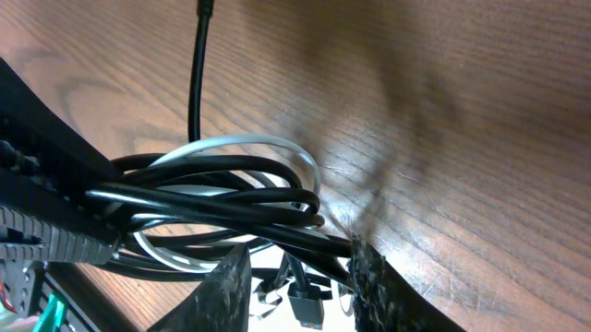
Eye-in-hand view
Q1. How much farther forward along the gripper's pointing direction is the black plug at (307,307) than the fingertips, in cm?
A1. 2.0

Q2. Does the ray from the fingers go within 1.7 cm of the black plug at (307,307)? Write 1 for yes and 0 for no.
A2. 0

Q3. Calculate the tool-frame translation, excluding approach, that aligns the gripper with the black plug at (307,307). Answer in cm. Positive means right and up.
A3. (0.6, -3.9)

